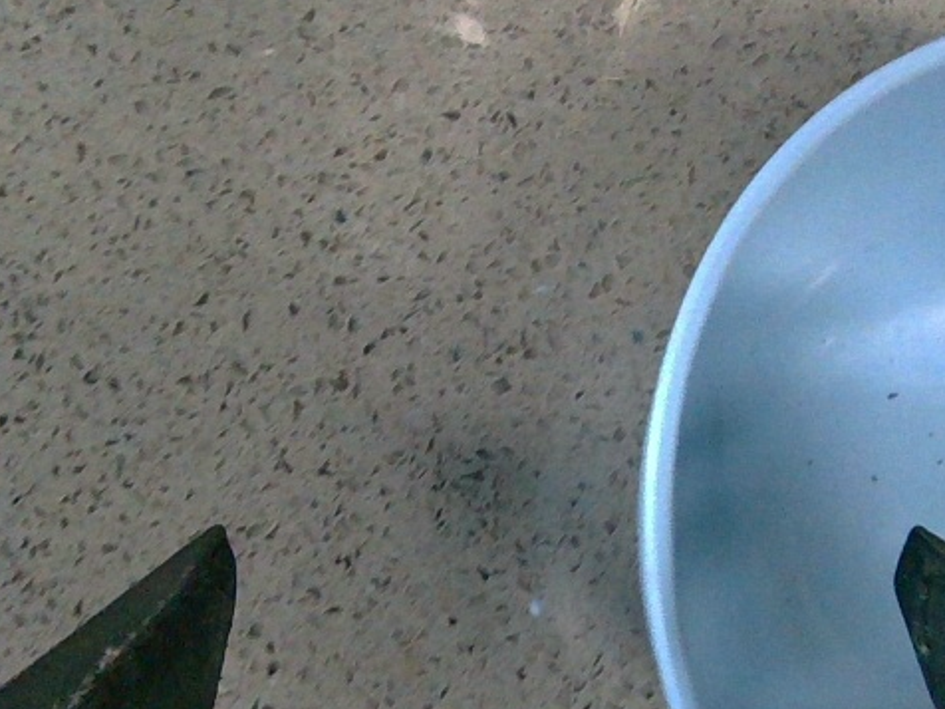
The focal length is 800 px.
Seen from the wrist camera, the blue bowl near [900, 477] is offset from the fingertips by 0.067 metres to the right.
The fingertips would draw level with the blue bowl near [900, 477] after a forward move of 0.039 metres.
